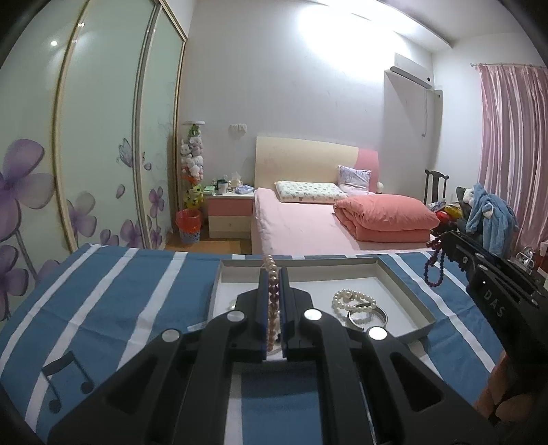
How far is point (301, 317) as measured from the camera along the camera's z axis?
7.5cm

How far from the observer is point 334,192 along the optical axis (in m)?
1.96

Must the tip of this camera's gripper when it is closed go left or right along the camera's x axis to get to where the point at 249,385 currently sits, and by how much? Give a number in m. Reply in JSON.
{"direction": "left", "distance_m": 0.026}

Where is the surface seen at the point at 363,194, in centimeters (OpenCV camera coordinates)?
(95.3, -30.8, 206.7)

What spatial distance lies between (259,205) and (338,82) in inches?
67.79

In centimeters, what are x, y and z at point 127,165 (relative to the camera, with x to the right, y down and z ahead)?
(-99.5, -39.6, 114.6)

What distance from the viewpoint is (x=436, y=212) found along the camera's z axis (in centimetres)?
185.8

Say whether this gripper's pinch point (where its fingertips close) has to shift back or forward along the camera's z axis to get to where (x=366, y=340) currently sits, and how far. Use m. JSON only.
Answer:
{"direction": "back", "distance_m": 0.070}

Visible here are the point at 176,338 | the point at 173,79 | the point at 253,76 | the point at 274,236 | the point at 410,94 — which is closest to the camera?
the point at 176,338

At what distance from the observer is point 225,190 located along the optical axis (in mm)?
2024

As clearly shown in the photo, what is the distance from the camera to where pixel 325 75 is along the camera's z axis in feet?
6.28

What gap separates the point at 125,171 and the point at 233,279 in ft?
4.20

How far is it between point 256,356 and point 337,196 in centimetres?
195.6

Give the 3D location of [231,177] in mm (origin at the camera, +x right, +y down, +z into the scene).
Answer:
(-457, -500, 2224)

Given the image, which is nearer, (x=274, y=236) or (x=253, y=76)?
(x=274, y=236)

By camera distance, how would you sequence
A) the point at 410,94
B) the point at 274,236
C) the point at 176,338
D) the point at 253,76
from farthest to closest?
the point at 410,94 → the point at 253,76 → the point at 274,236 → the point at 176,338

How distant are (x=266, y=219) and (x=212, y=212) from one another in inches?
29.29

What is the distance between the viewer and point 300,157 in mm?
2172

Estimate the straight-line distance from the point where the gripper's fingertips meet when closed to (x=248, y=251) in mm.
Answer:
1809

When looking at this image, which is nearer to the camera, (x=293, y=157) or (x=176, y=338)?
(x=176, y=338)

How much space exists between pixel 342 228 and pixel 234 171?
1.34 metres

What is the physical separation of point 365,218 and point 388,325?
1.02 m

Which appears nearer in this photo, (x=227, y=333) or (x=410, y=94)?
(x=227, y=333)

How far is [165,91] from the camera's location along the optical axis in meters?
1.49

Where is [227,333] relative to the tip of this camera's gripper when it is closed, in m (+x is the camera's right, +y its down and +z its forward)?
(-0.016, 0.004, -0.065)

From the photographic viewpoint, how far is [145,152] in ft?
4.40

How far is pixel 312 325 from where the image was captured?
7.1cm
